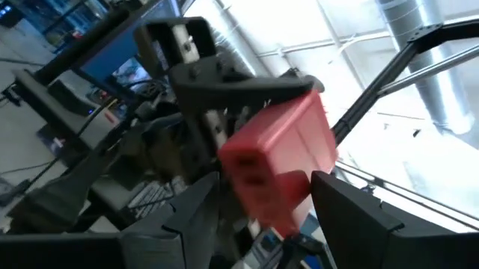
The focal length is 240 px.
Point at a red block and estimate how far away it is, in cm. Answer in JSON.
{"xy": [281, 148], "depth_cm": 10.3}
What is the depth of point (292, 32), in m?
3.263
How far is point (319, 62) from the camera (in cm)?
321.4
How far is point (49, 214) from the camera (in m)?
0.402
